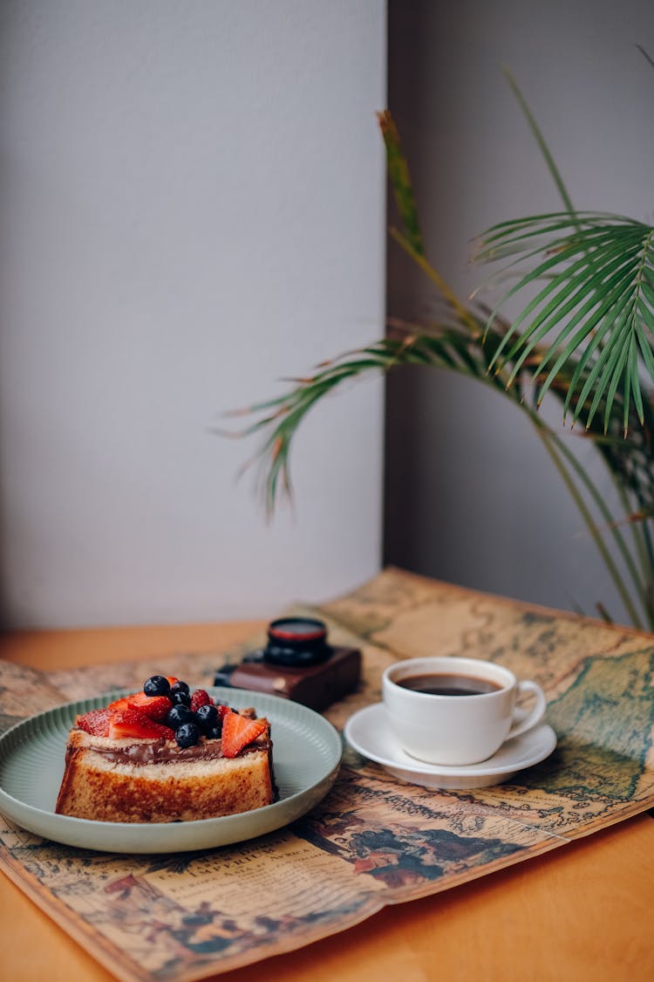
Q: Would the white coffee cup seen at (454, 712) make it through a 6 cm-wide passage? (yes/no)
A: No.
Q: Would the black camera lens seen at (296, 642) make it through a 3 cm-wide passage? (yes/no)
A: No.
